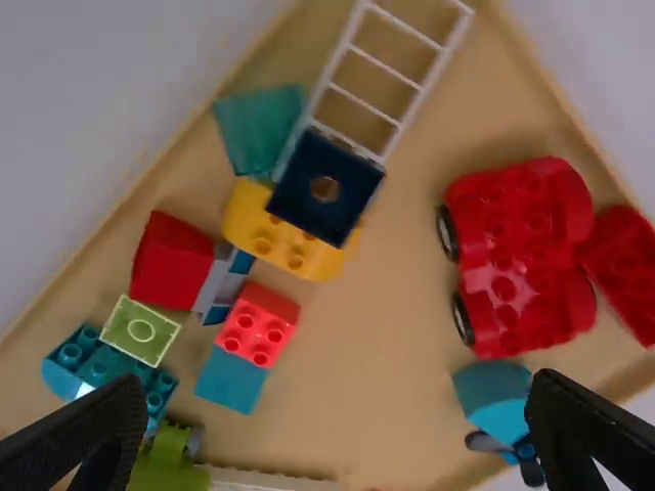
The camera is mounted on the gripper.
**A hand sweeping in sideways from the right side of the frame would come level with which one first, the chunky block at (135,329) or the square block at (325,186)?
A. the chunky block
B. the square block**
B.

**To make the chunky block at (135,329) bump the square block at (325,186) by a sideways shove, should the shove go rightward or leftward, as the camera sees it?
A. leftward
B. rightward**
B.

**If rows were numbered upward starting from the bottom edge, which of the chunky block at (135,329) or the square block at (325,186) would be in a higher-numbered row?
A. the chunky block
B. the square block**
B.

